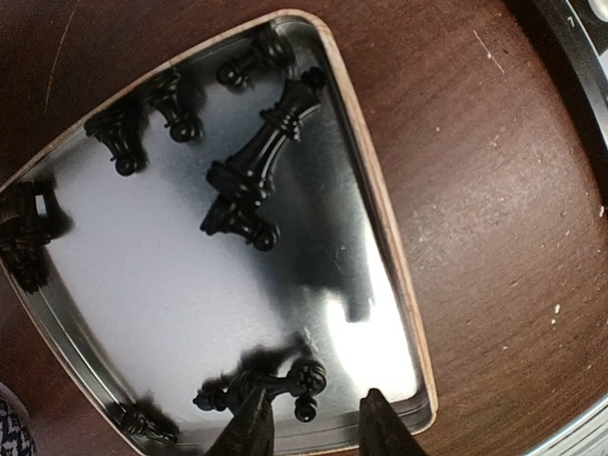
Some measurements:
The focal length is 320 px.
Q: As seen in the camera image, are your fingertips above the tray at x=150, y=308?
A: No.
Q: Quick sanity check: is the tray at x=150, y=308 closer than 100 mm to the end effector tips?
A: Yes.
